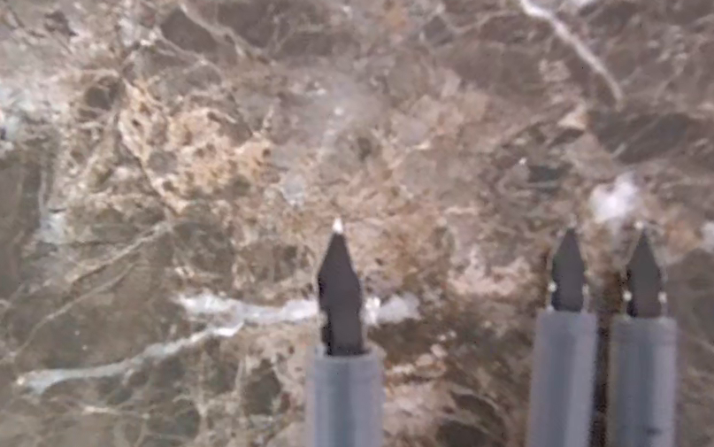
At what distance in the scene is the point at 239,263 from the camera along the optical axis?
0.385 feet

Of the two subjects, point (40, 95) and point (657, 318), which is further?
point (40, 95)

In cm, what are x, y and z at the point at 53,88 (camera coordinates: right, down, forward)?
(-6.2, -2.5, 12.2)

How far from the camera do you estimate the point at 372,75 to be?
0.387 feet

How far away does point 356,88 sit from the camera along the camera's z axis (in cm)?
11.8

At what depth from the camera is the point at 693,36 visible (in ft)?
0.377

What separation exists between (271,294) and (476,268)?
0.131ft

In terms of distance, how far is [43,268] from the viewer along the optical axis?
0.120 m

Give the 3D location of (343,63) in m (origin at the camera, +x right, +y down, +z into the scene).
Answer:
(-0.003, -0.028, 0.119)

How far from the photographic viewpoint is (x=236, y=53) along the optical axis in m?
0.120

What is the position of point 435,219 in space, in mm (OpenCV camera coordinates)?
(15, 0, 115)

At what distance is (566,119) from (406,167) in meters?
0.031

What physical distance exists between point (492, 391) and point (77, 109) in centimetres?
9.8

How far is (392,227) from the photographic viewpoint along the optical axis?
11.6 centimetres

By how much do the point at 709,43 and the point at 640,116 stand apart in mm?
17

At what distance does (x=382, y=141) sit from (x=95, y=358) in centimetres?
7.1

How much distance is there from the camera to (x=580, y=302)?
0.109 m

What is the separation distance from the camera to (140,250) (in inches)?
4.67
